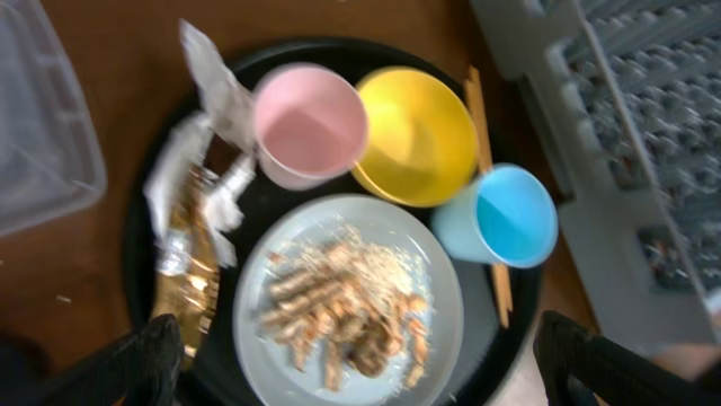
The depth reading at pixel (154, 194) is twenty-four centimetres.
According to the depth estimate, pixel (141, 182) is twenty-six centimetres from the camera.
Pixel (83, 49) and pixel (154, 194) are fifteen centimetres apart.
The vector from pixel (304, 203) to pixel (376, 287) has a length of nine centimetres.
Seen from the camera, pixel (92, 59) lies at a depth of twenty-nine centimetres.
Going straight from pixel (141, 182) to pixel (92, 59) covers eleven centimetres.
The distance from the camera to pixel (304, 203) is thirty-one centimetres.
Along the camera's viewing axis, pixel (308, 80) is twenty-five centimetres out.
